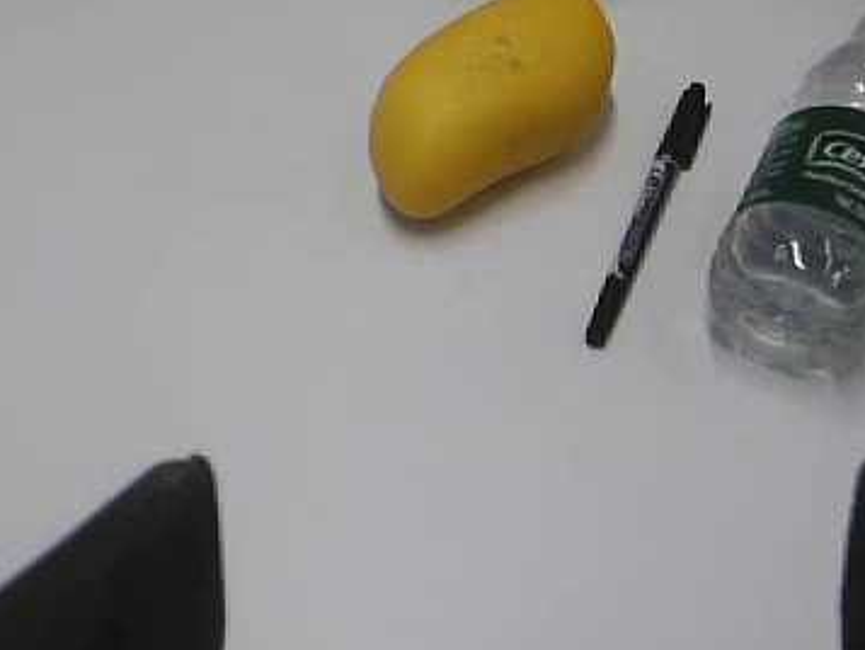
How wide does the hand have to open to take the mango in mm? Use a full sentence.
In reality, the mango is 63 mm wide.
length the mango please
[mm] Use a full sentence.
The actual length of the mango is close to 108 mm.
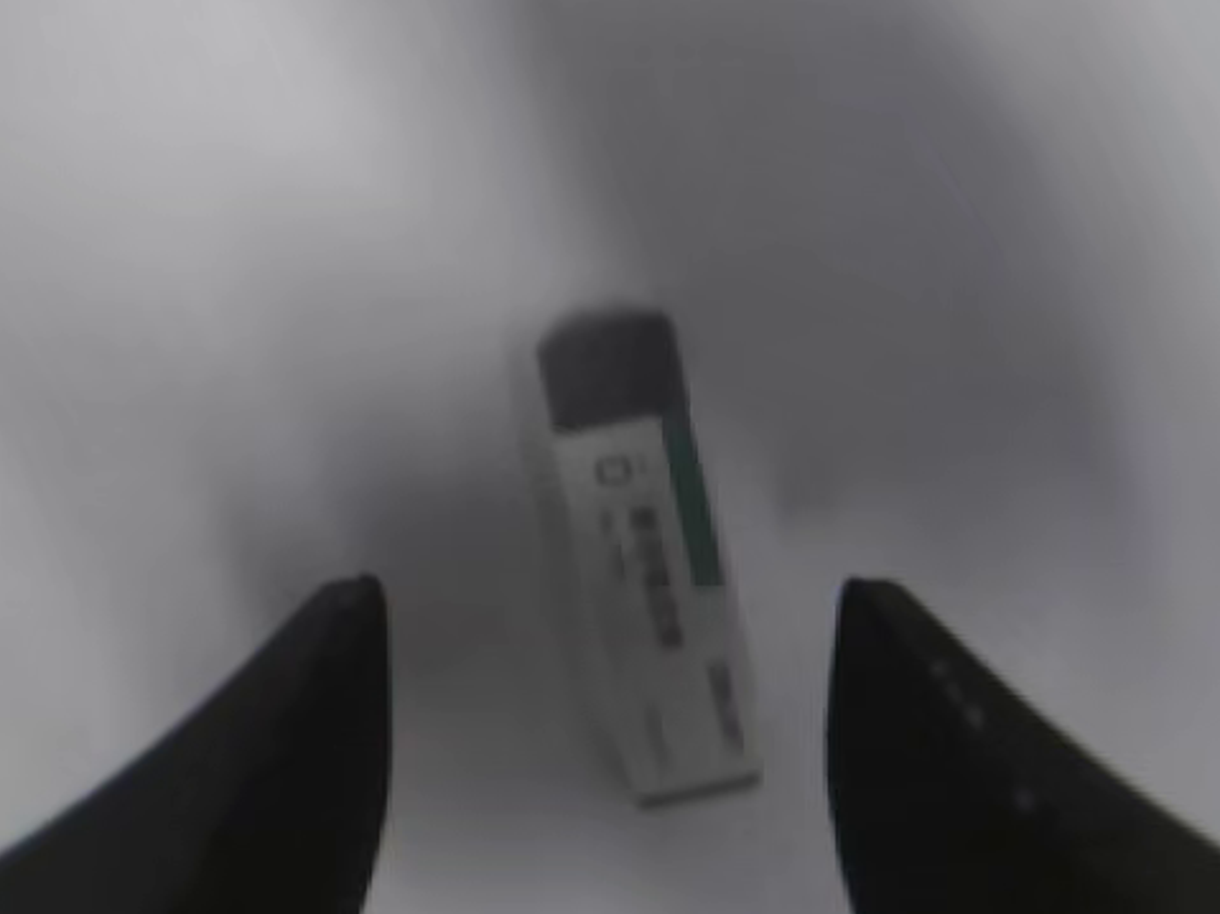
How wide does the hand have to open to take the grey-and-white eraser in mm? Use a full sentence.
In reality, the grey-and-white eraser is 17 mm wide.
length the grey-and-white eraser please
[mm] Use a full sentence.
The actual length of the grey-and-white eraser is close to 58 mm.
